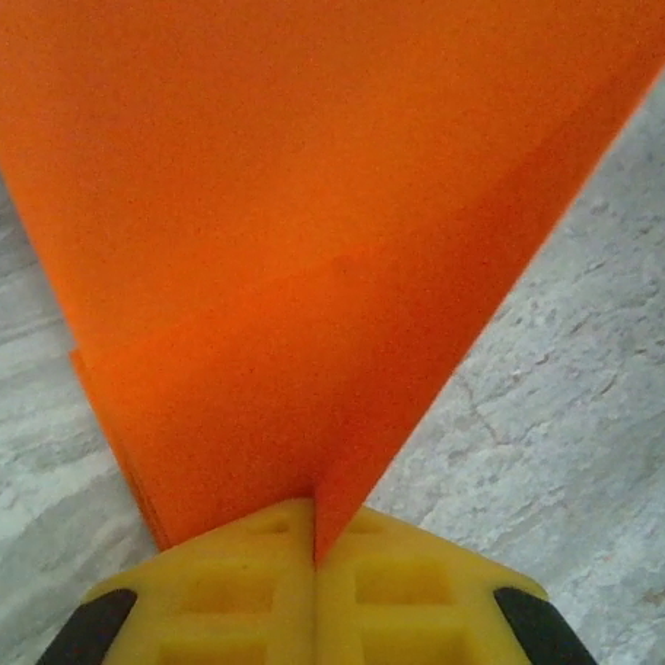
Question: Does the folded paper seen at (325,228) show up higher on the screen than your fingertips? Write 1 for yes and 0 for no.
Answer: 1.

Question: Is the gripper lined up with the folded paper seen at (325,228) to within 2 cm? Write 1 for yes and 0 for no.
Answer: 0

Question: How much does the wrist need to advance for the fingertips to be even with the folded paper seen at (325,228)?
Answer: Approx. 0.8 in.

